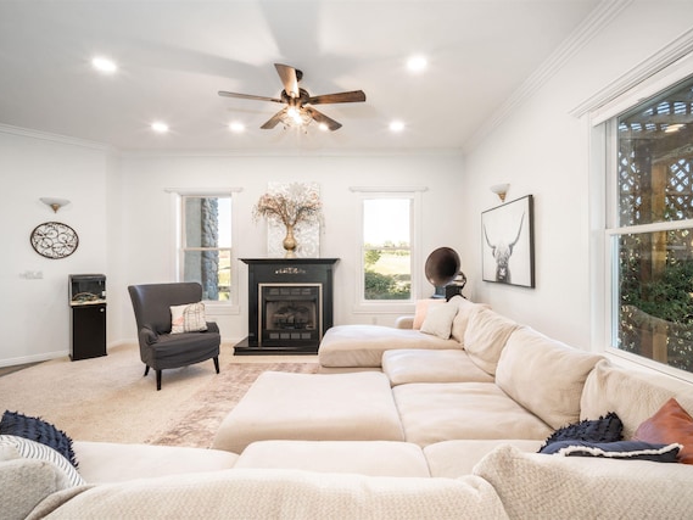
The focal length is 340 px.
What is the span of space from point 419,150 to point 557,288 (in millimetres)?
2979

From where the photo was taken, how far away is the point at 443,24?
7.32ft

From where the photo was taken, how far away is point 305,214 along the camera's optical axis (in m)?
4.90

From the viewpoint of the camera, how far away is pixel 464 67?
274cm

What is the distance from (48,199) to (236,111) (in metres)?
2.67

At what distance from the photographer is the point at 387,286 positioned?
16.5ft

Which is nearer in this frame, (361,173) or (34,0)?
(34,0)

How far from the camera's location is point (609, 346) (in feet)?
7.03

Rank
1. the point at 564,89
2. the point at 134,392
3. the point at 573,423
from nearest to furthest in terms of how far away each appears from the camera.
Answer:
1. the point at 573,423
2. the point at 564,89
3. the point at 134,392

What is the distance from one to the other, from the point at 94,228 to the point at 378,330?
4030 mm

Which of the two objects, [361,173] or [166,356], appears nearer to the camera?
[166,356]

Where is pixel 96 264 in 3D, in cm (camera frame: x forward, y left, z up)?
(462, 334, -6)

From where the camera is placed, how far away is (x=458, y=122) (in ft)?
12.8

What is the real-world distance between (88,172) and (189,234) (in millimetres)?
1435

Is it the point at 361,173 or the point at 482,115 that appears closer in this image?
the point at 482,115

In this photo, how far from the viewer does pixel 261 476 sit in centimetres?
57

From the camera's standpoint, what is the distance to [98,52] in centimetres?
259

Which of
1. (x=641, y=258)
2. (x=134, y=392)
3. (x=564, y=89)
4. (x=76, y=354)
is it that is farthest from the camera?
(x=76, y=354)

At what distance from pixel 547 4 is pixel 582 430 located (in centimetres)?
236

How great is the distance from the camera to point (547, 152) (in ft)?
8.90

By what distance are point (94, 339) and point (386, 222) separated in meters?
4.15

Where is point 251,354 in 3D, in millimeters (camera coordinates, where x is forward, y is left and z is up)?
(4420, 1226, -1233)

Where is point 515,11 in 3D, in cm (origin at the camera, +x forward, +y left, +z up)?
(210, -107, 156)
